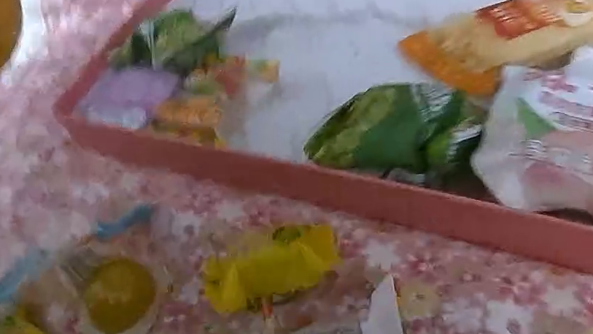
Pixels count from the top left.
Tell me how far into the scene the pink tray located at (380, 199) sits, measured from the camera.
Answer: Estimated at 14.1 cm.
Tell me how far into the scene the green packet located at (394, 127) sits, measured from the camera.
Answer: Estimated at 13.9 cm.
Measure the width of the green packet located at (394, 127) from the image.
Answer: Around 5.1 cm across.
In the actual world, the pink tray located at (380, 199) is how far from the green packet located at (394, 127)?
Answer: It comes to 2.3 cm.
